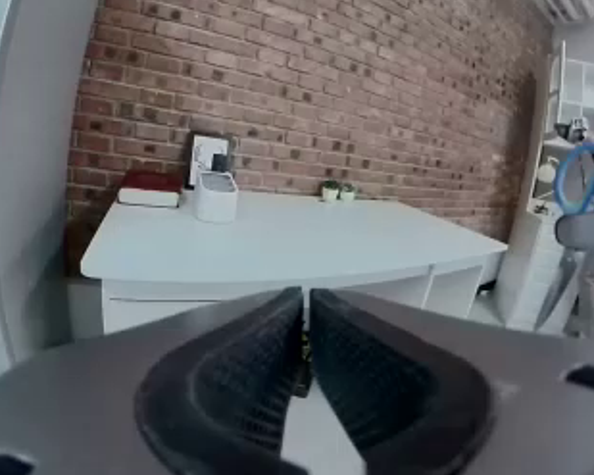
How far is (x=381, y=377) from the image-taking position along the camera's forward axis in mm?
82

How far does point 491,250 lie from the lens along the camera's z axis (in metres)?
0.917

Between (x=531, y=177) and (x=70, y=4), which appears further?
(x=531, y=177)

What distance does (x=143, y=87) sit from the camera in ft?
2.646

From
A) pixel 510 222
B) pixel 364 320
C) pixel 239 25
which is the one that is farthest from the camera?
pixel 510 222

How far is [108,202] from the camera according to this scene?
2.993 feet

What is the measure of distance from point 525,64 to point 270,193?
2421mm

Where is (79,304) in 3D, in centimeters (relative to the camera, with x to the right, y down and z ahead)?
(-76.7, 28.5, 94.8)

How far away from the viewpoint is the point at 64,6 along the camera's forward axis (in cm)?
39.2

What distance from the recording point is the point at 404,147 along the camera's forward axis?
138.0 cm

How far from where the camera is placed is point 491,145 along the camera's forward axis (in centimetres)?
176.0

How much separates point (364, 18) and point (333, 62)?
28.5 cm

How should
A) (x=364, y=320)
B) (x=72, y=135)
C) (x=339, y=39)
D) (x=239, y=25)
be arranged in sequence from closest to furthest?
(x=364, y=320), (x=72, y=135), (x=239, y=25), (x=339, y=39)

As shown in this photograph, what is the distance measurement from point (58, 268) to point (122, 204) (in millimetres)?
369

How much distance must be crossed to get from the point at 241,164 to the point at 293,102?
31.9 centimetres

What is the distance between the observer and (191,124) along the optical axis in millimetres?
922

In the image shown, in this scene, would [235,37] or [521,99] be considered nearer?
[235,37]

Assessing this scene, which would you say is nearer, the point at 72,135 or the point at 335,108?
the point at 72,135

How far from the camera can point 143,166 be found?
914mm

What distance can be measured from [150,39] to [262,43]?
15.92 inches

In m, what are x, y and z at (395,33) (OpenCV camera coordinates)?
(0.485, -0.955, 1.115)

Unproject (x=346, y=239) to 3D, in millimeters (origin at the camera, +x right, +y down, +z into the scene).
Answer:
(139, 8, 821)

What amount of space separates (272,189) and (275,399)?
107.6 cm
